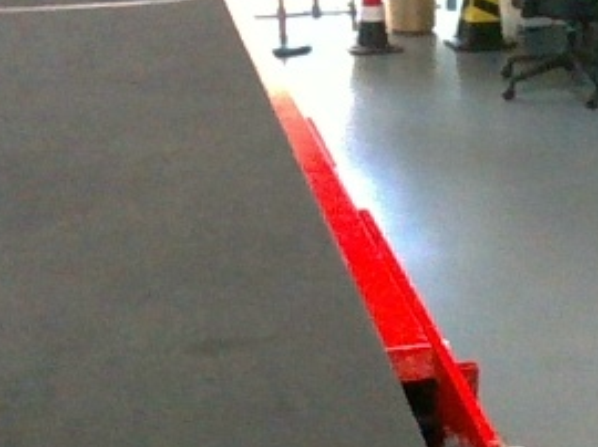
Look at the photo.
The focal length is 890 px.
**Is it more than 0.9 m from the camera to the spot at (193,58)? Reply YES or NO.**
YES

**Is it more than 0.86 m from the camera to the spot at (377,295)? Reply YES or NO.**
NO

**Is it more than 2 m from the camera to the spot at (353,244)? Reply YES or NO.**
NO

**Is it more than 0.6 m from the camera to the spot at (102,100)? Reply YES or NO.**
YES

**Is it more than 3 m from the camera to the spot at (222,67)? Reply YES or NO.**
NO

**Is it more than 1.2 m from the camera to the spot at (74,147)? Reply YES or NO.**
NO

